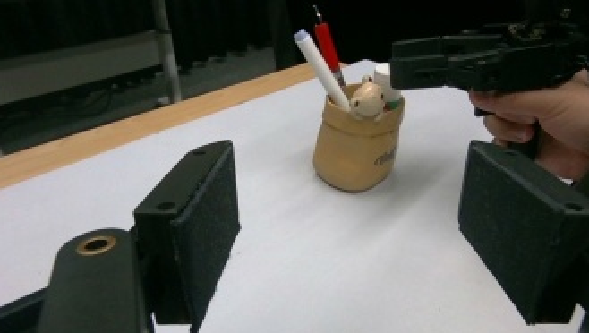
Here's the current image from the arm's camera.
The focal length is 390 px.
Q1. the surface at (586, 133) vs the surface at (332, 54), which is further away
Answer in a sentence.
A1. Between the surface at (586, 133) and the surface at (332, 54), the one lying at greater depth is the surface at (332, 54).

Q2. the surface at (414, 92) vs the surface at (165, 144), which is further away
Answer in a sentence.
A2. Between the surface at (414, 92) and the surface at (165, 144), the one lying at greater depth is the surface at (414, 92).

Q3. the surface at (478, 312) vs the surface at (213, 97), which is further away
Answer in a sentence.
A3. Between the surface at (478, 312) and the surface at (213, 97), the one lying at greater depth is the surface at (213, 97).

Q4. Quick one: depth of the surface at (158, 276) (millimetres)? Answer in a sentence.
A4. The scene depth at the surface at (158, 276) is 77 millimeters.

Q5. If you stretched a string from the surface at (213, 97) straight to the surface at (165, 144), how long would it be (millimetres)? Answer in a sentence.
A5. The segment joining the surface at (213, 97) and the surface at (165, 144) has a length of 170 millimeters.

